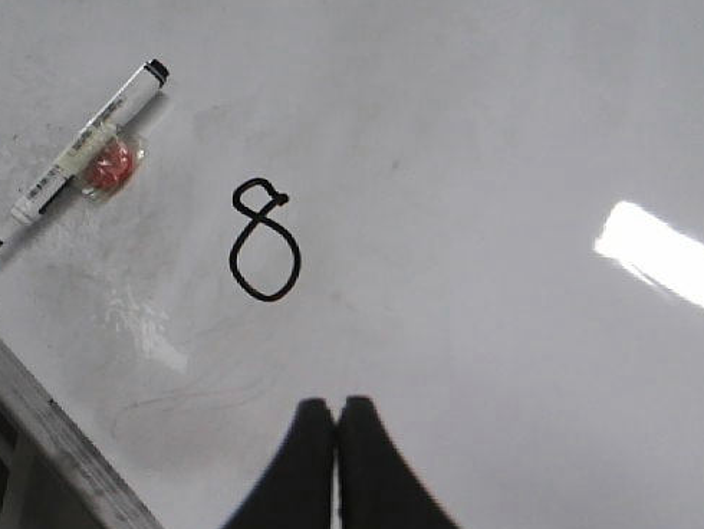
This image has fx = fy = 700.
[request] The surface at 486,338 is how far from the camera?
a. 32.5 cm b. 51.8 cm
[reply] a. 32.5 cm
[request] Please tell me the depth of the surface at 88,364 as seen from the camera.
a. 36.1 cm b. 56.2 cm c. 15.0 cm d. 23.3 cm
[reply] a. 36.1 cm
[request] In this picture, how far from the camera is the surface at 438,134?
a. 37.1 cm b. 69.6 cm
[reply] a. 37.1 cm
[request] I'm trying to tell which is farther from the camera, the surface at 290,465 or the surface at 566,134.
a. the surface at 290,465 b. the surface at 566,134
[reply] b. the surface at 566,134
[request] Give the depth of the surface at 489,275 relative to the camera.
a. 33.6 cm b. 16.2 cm c. 7.9 cm d. 3.8 cm
[reply] a. 33.6 cm
[request] I'd like the distance from the camera to the surface at 164,345.
a. 3.9 cm b. 8.2 cm c. 17.1 cm d. 35.7 cm
[reply] d. 35.7 cm
[request] What distance separates the surface at 164,345 from the surface at 438,134?
a. 8.9 cm b. 4.4 cm c. 17.9 cm
[reply] c. 17.9 cm
